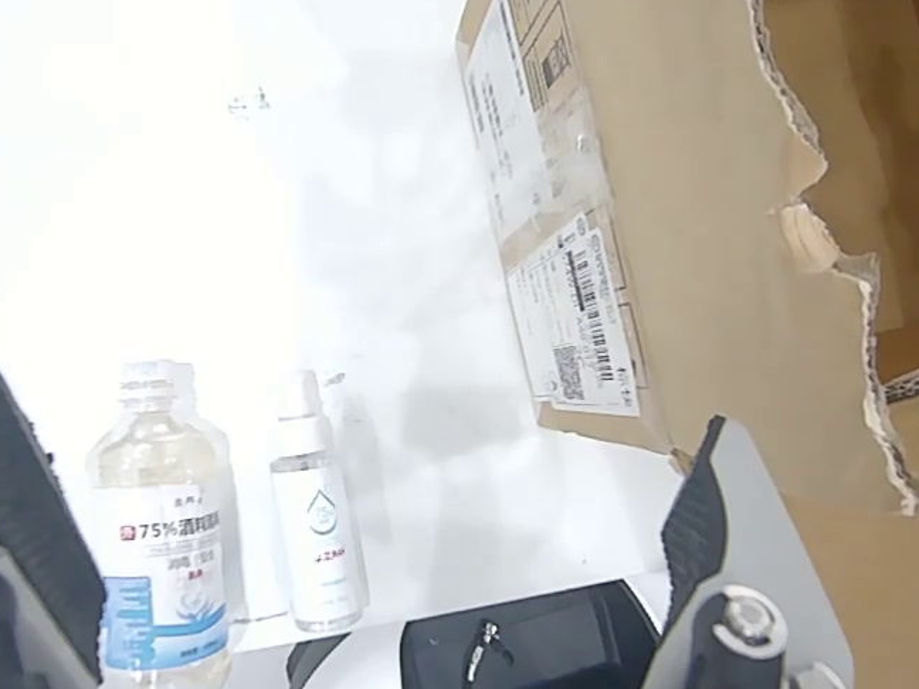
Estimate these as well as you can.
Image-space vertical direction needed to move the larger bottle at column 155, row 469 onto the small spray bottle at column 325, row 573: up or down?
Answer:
Down
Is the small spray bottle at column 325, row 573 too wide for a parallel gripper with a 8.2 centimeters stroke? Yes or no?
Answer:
No
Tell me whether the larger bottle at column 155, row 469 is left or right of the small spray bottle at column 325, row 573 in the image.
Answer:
Left
